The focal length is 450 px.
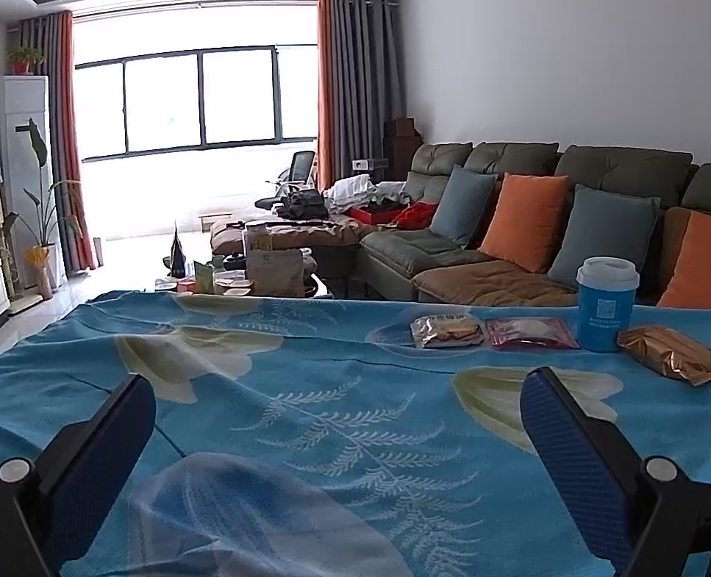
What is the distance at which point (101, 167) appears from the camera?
4.149 metres

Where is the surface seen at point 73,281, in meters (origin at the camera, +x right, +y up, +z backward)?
(-2.334, 0.020, -3.240)

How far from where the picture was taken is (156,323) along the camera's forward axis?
0.460 metres

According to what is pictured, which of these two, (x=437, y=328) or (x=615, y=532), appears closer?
(x=615, y=532)

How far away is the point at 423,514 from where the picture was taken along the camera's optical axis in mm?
211

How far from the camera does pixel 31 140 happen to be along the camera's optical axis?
2.677 m

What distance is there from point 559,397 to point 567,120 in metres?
2.349

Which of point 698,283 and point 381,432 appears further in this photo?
point 698,283

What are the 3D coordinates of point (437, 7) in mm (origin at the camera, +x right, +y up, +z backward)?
(671, 2195, -3029)

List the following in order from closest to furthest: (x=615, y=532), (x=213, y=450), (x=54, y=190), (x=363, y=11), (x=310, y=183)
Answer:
(x=615, y=532)
(x=213, y=450)
(x=54, y=190)
(x=363, y=11)
(x=310, y=183)

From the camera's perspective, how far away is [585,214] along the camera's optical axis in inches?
58.79

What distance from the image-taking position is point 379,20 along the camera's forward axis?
3620 mm

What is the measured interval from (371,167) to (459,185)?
58.32 inches

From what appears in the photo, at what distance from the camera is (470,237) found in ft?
7.232

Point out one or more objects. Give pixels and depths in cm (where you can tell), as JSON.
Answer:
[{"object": "gold wrapper", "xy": [675, 355], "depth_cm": 30.5}, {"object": "pink packet", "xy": [531, 333], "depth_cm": 40.1}, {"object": "blue cloth", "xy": [333, 442], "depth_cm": 27.3}, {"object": "blue cup", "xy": [606, 306], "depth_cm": 35.3}, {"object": "clear snack bag", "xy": [447, 331]}]

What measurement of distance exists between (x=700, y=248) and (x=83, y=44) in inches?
196.45

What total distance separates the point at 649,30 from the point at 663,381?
6.062ft

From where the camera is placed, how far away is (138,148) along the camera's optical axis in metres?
4.204
